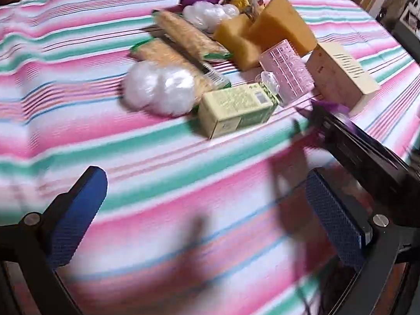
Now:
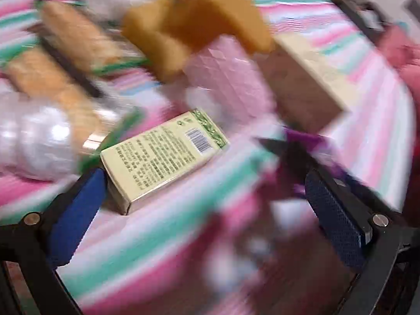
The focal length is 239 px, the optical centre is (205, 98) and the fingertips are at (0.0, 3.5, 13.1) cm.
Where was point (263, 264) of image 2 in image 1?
[294, 187]
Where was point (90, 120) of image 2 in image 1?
[201, 83]
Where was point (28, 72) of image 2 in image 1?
[154, 54]
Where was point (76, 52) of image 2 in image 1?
[188, 45]
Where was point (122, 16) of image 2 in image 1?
[214, 26]
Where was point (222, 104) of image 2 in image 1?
[279, 84]
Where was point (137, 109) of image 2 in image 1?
[227, 81]
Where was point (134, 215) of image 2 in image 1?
[215, 140]
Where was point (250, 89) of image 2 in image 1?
[298, 74]
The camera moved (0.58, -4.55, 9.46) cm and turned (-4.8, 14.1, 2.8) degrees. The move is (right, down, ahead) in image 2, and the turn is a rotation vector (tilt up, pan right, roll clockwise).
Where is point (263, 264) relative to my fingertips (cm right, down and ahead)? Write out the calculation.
Match in image 1: (294, 187)
Lens distortion: too large to triangulate
Depth by eye ≈ 12.8 cm
Right of the camera ≈ 3.9 cm
Down from the camera ≈ 11.2 cm
Offset = (right, down, depth) - fingertips = (3.9, 11.2, 12.8) - (0.0, 3.5, 13.1) = (3.9, 7.7, -0.3) cm
Between the fingers? no
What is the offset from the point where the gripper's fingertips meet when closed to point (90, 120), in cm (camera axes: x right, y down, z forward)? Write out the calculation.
Match in image 1: (201, 83)
Lens distortion: noticeable, but triangulation still works here
With the camera's turn undone = (201, 83) rotated by (4.8, -14.1, -2.8) degrees = (139, 63)
Disparity in y = 63 - 120 = -57 px
Pixels from centre = 63 - 98 = -35 px
Depth = (focal length × move down - pixels from centre × move ahead) / disparity = (239 × (-4.55) - (-35) × 9.46) / (-57) = (-1087.45 - (-331.1)) / (-57) = -756.35 / (-57) = 13.3 cm
Right of the camera ≈ -7.0 cm
Down from the camera ≈ 1.3 cm
Offset = (right, down, depth) - fingertips = (-7.0, 1.3, 13.3) - (0.0, 3.5, 13.1) = (-7.0, -2.2, 0.2) cm
Between the fingers? no
